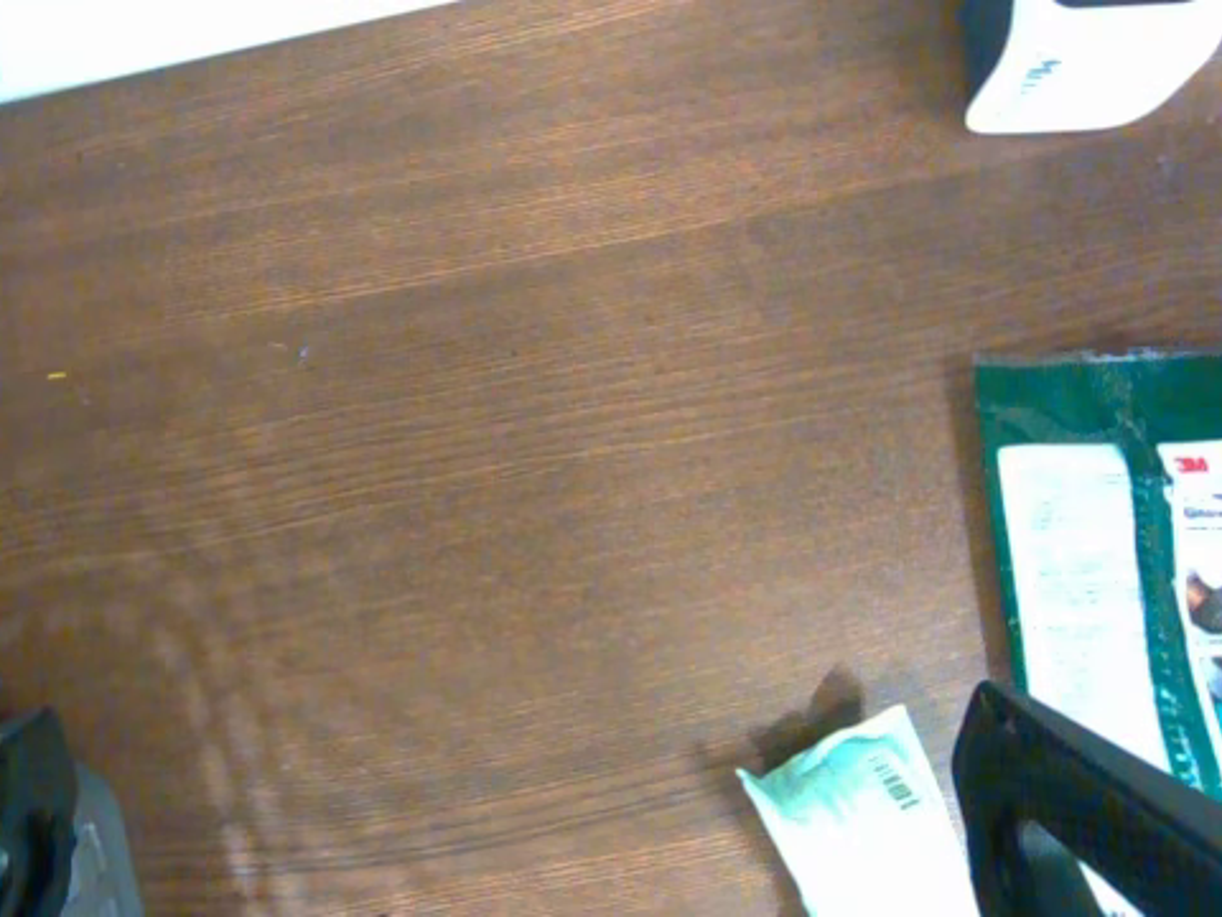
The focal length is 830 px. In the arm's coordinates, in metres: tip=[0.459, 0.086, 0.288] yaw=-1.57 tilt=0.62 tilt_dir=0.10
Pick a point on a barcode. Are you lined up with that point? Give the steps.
Barcode: pixel (889, 778)
Spot straight below the gripper: (530, 632)
Gap right in the image ≈ 0.152 m
Gap up in the image ≈ -0.056 m
Image right, in the arm's axes = (cos(yaw), sin(yaw)) = (cos(-1.57), sin(-1.57)) = (0.001, -1.000)
Image up, in the arm's axes = (-sin(yaw), cos(yaw)) = (1.000, 0.001)
Move = gap right * image right + gap up * image up = 0.152 * (0.001, -1.000) + (-0.056) * (1.000, 0.001) = (-0.056, -0.152) m
New position = tip + move = (0.459, 0.086) + (-0.056, -0.152) = (0.403, -0.066) m
Distance to move = sqrt((-0.056)^2 + (-0.152)^2) = 0.162 m
Lined up (within 0.02 m)? 0.162 >= 0.02, so no
